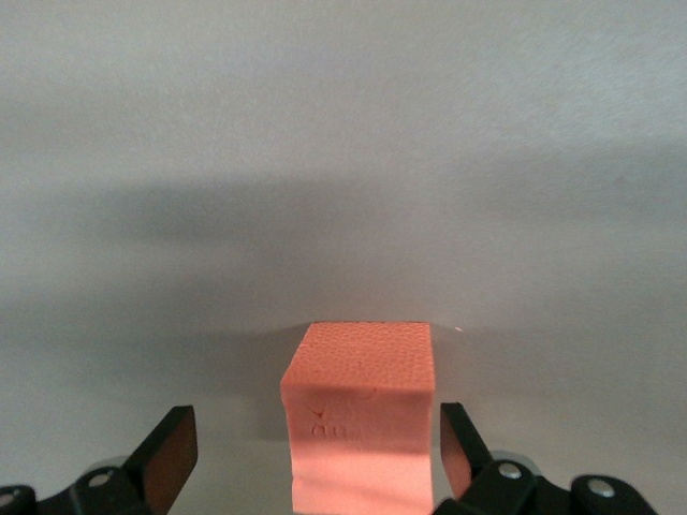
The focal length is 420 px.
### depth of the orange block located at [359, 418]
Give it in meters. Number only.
0.152

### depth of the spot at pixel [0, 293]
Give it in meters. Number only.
0.244

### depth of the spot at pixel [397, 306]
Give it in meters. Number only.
0.206

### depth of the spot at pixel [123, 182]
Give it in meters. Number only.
0.213

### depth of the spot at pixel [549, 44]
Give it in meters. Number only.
0.167

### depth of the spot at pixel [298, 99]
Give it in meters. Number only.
0.189

